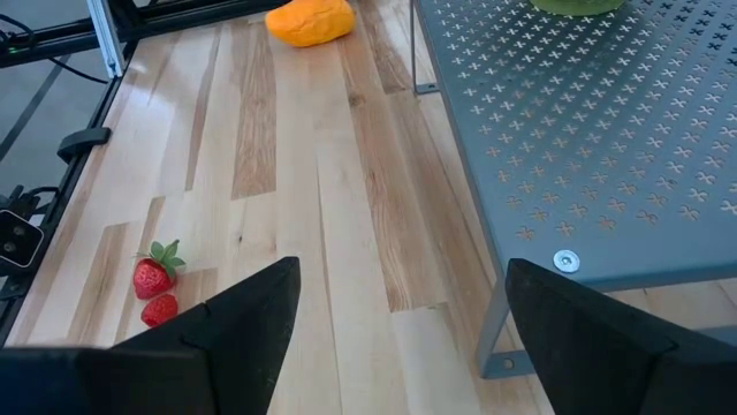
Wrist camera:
To be level with the larger strawberry near [154, 274], the gripper must still advance 169 millimetres.
The lateral shift required before the jaws line up with the larger strawberry near [154, 274] is 186 millimetres left.
